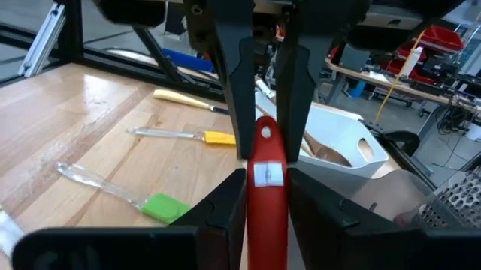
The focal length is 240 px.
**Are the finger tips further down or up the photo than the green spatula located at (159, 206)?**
The finger tips are further up in the photo.

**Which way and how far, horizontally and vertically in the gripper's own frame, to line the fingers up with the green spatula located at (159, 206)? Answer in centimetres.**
Aligning the claw with the green spatula located at (159, 206) in the gripper's frame takes 9.7 cm to the left and 10.3 cm down.

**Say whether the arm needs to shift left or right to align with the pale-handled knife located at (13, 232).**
Relative to the gripper, the pale-handled knife located at (13, 232) is on the left.

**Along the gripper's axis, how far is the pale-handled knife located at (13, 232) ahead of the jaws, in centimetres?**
Ignoring sideways offset, the pale-handled knife located at (13, 232) is ahead of the fingertips along the tool axis by 6.2 cm.

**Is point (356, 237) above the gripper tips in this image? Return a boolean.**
False.

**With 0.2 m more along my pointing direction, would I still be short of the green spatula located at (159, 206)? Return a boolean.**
False

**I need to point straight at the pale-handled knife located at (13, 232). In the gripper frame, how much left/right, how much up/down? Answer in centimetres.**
To line the gripper up with the pale-handled knife located at (13, 232) in its own frame, it should move 19.7 cm to the left and 8.8 cm down.

